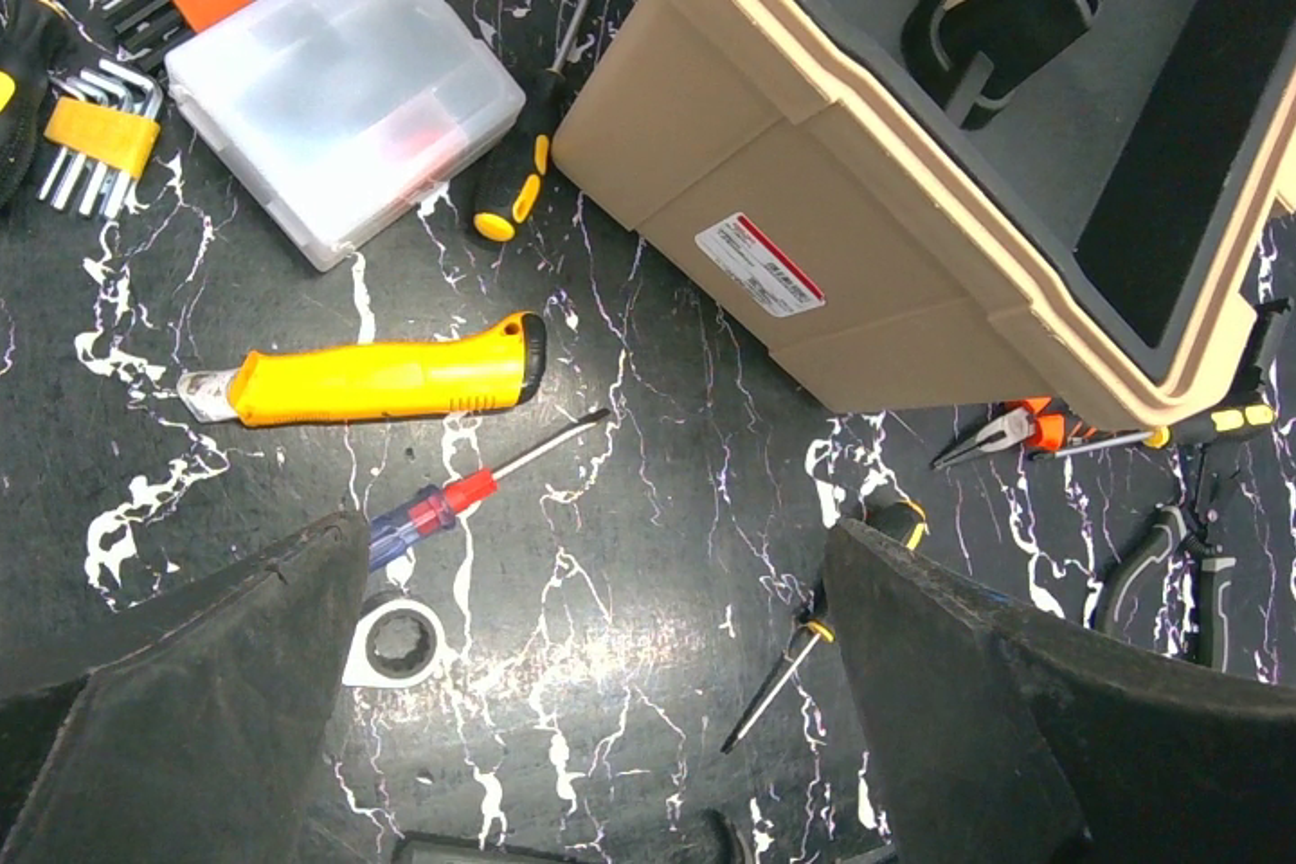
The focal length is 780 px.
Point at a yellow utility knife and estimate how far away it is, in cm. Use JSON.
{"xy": [387, 378], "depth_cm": 30.9}
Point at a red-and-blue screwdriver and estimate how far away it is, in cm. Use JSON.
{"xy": [425, 517], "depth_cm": 31.6}
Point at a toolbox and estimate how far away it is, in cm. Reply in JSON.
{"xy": [1003, 261], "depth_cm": 22.8}
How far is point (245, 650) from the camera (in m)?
0.10
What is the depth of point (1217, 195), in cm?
27.3
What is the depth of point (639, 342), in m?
0.37
